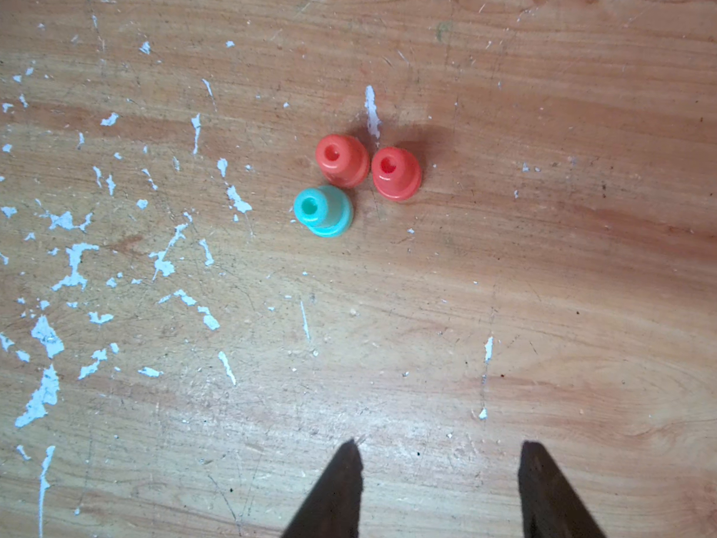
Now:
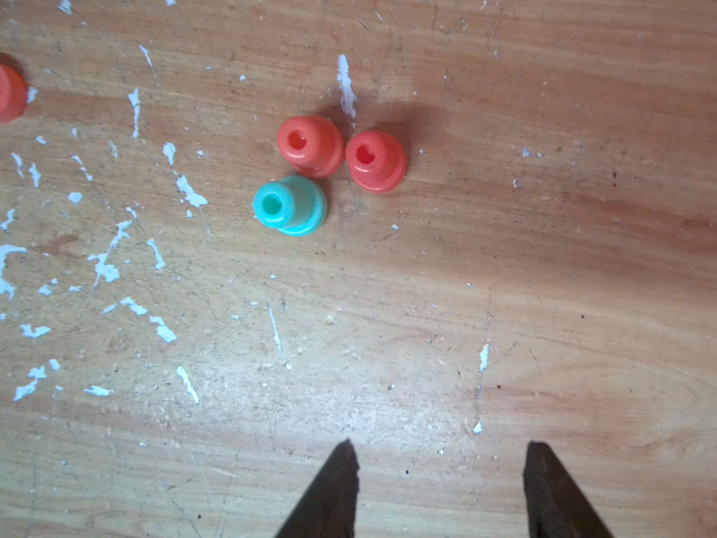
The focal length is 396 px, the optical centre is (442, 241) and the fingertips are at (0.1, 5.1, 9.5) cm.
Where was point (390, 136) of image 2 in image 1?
[408, 152]
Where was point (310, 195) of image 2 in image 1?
[340, 202]
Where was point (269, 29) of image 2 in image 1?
[309, 65]
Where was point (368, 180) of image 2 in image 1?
[389, 188]
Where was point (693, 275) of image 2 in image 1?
[678, 276]
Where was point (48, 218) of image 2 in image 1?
[119, 221]
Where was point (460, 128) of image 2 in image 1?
[468, 146]
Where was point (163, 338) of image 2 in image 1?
[208, 326]
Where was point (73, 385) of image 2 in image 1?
[129, 367]
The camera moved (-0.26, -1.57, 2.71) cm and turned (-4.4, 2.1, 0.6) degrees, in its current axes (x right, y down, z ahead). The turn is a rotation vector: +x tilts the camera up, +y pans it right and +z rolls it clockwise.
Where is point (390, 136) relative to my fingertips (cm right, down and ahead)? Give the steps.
Same point in image 1: (408, 152)
Lens distortion: small
Corrected for the turn = (408, 152) rotated by (4.4, -2.1, -0.6) degrees = (391, 119)
Shift in y = 119 − 136 = -17 px
Pixels from centre = 119 − 241 = -122 px
Depth = (focal length × move down − pixels from centre × move ahead) ÷ shift = (396 × (-1.57) − (-122) × 2.71) ÷ (-17) = (-621.72 − (-330.62)) ÷ (-17) = -291.1 ÷ (-17) = 17.1 cm
Right of the camera ≈ -2.2 cm
Down from the camera ≈ -4.2 cm
From the fingertips = (right, down, depth) − fingertips = (-2.2, -4.2, 17.1) − (0.1, 5.1, 9.5) = (-2.3, -9.3, 7.6) cm
Would the fingertips close on that exact spot? no
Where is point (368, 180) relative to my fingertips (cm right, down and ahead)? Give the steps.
Same point in image 1: (389, 188)
Lens distortion: small
Corrected for the turn = (389, 188) rotated by (4.4, -2.1, -0.6) degrees = (373, 157)
Shift in y = 157 − 180 = -23 px
Pixels from centre = 157 − 241 = -84 px
Depth = (focal length × move down − pixels from centre × move ahead) ÷ shift = (396 × (-1.57) − (-84) × 2.71) ÷ (-23) = (-621.72 − (-227.64)) ÷ (-23) = -394.08 ÷ (-23) = 17.1 cm
Right of the camera = (x − centre x) × depth ÷ focal length = (368 − 442) × 17.1 ÷ 396 = -3.2 cm
Down from the camera = (y − centre y) × depth ÷ focal length = (180 − 241) × 17.1 ÷ 396 = -2.6 cm
From the fingertips = (right, down, depth) − fingertips = (-3.2, -2.6, 17.1) − (0.1, 5.1, 9.5) = (-3.3, -7.7, 7.6) cm
Would the fingertips close on that exact spot? no
